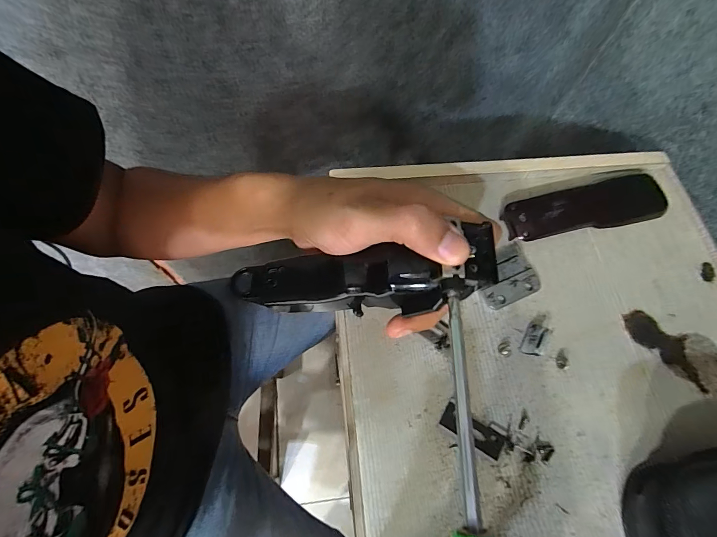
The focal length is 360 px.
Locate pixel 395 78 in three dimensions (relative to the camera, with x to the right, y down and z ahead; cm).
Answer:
(4.9, -25.4, 47.8)

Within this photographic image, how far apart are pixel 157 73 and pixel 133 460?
429mm

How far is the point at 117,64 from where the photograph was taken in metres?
0.408

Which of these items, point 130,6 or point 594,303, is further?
point 130,6

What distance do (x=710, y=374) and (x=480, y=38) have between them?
421 millimetres

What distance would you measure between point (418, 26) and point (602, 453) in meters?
0.453

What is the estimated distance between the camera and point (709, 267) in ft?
0.910

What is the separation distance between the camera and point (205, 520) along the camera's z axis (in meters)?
0.447

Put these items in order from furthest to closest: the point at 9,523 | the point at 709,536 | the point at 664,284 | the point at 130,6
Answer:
1. the point at 130,6
2. the point at 664,284
3. the point at 9,523
4. the point at 709,536

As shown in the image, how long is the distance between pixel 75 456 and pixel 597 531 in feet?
1.223

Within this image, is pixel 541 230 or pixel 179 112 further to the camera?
pixel 179 112

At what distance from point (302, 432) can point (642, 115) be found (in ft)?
3.302

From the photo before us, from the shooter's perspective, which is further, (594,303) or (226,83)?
(226,83)

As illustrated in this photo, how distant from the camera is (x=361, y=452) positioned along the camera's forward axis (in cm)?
22.0

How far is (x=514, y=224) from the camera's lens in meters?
0.278

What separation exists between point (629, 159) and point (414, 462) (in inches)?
11.89

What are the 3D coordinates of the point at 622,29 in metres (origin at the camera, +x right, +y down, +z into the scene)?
(0.286, -0.260, 0.387)

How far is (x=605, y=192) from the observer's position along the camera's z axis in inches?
11.46

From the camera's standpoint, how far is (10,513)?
229 millimetres

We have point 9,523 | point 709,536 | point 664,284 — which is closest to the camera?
point 709,536

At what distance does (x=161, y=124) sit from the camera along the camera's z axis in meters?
0.489

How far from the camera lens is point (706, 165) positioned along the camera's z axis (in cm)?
31.5

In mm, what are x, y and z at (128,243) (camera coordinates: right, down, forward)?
(-240, -26, 373)
